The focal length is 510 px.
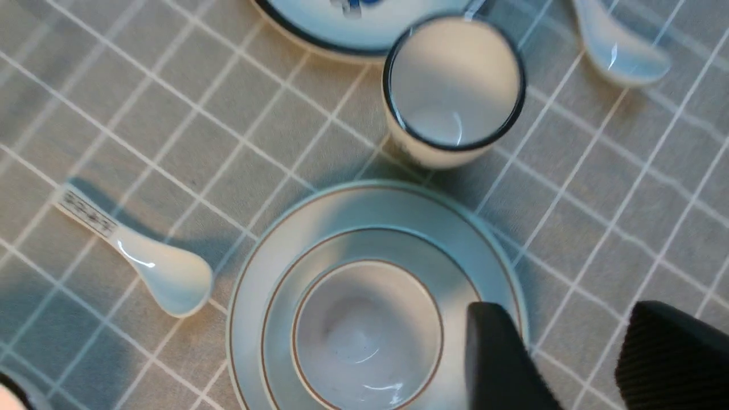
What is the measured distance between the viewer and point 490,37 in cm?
27.3

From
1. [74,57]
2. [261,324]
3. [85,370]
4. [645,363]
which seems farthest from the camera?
[74,57]

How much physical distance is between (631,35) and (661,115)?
0.193ft

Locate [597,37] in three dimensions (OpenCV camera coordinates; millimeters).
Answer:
(157, -119, 353)

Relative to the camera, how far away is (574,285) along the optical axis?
32.9cm

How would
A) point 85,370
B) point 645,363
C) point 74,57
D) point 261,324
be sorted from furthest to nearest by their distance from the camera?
point 74,57 > point 85,370 > point 261,324 > point 645,363

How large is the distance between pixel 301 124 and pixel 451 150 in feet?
0.398

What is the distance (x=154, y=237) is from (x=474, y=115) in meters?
0.209

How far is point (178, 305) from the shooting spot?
309 millimetres

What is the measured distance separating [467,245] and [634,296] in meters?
0.114

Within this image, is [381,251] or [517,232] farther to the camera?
[517,232]

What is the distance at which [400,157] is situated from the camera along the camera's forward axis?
0.338 meters

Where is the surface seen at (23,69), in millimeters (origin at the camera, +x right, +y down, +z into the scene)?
(-224, -92, 336)

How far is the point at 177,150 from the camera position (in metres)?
0.334

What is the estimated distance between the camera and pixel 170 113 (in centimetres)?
33.7

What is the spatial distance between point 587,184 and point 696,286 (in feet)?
0.309

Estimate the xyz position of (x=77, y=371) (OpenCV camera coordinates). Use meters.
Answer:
(-0.175, 0.097, 0.313)

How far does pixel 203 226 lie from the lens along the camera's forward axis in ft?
1.074

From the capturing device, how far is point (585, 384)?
1.047 feet

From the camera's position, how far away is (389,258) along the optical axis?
29.6cm

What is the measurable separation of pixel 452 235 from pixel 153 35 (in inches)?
9.30

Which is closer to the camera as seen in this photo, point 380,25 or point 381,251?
point 381,251

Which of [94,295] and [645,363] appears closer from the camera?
[645,363]
